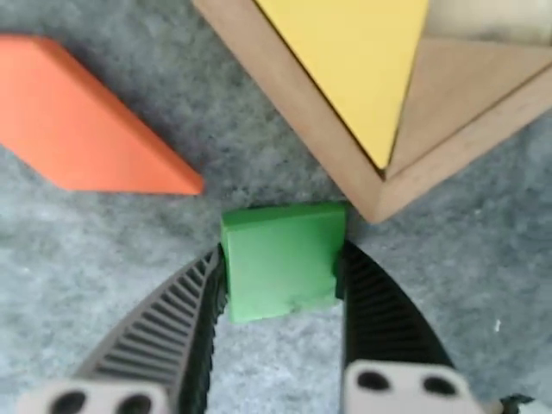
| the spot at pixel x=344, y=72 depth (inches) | 3.5 |
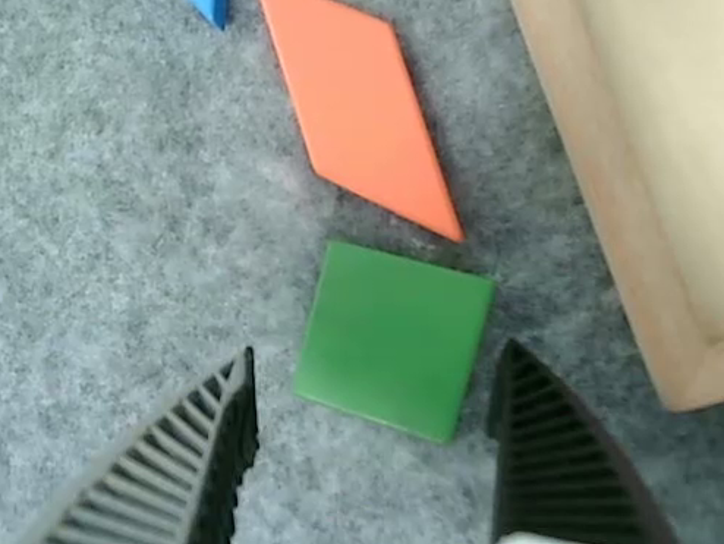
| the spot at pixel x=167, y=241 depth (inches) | 6.3 |
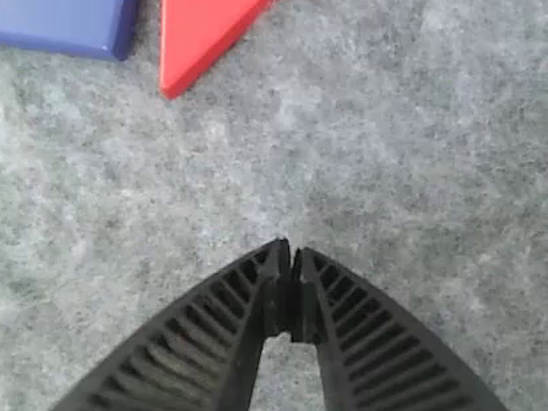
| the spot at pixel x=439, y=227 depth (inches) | 5.3 |
